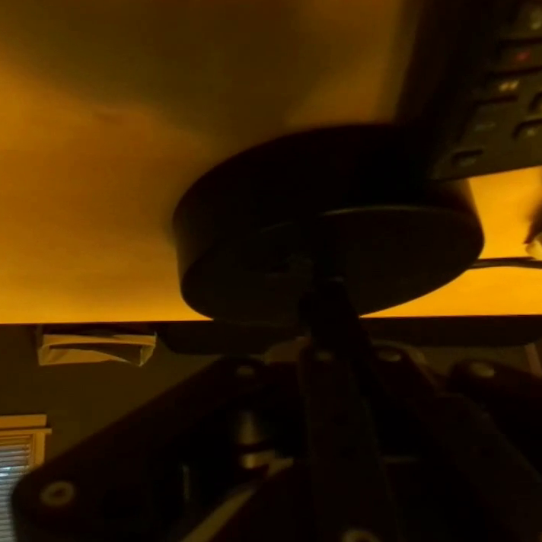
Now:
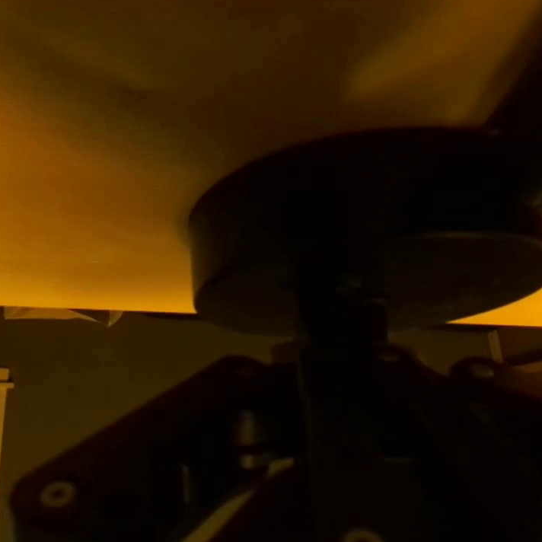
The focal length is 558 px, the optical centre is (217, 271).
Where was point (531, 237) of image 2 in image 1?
[441, 206]
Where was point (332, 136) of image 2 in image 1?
[271, 140]
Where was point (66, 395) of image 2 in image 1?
hidden
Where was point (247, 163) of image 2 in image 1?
[210, 168]
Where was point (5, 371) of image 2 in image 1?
[43, 417]
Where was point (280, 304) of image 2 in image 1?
[254, 286]
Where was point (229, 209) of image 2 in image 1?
[199, 207]
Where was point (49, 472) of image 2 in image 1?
on the gripper
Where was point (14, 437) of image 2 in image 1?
hidden
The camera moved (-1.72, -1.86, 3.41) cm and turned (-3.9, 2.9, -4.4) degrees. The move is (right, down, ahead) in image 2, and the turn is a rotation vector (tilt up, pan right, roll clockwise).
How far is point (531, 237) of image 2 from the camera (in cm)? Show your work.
In image 1: (441, 206)
Lens distortion: small
Without the rotation = (441, 206) rotated by (3.9, -2.9, 4.4) degrees = (416, 185)
Disparity in x = 416 − 531 = -115 px
Pixels from centre = 416 − 217 = 199 px
Depth = (focal length × move right − pixels from centre × move ahead) / disparity = (558 × (-1.72) − 199 × 3.41) / (-115) = (-959.76 − 678.59) / (-115) = -1638.35 / (-115) = 14.2 cm
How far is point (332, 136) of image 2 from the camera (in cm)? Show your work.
In image 1: (271, 140)
Lens distortion: small
Without the rotation = (271, 140) rotated by (3.9, -2.9, 4.4) degrees = (255, 103)
Disparity in x = 255 − 332 = -77 px
Pixels from centre = 255 − 217 = 38 px
Depth = (focal length × move right − pixels from centre × move ahead) / disparity = (558 × (-1.72) − 38 × 3.41) / (-77) = (-959.76 − 129.58) / (-77) = -1089.34 / (-77) = 14.1 cm
